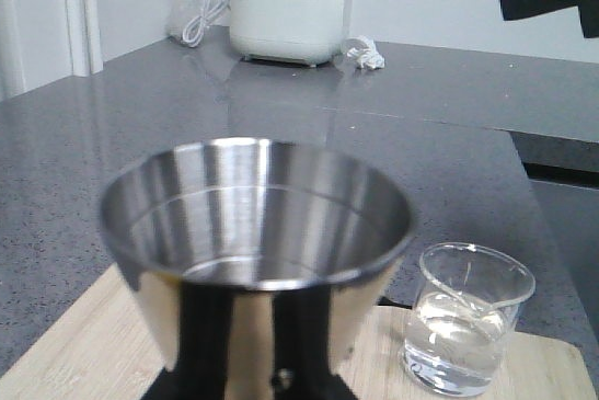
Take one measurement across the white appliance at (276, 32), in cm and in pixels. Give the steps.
Actual size ≈ 20.6 cm
Edges: (230, 32), (345, 32)
Size in the image = 345 - 230 = 115 px
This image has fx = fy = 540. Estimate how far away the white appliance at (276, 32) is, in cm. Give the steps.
Distance = focal length × actual size / size in the image = 540 × 20.6 / 115 = 96.7 cm
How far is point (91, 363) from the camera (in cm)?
27.0
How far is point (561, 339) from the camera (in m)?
0.339
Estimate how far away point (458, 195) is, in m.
0.520
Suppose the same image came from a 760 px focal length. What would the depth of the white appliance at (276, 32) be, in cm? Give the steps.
Distance = focal length × actual size / size in the image = 760 × 20.6 / 115 = 136.1 cm
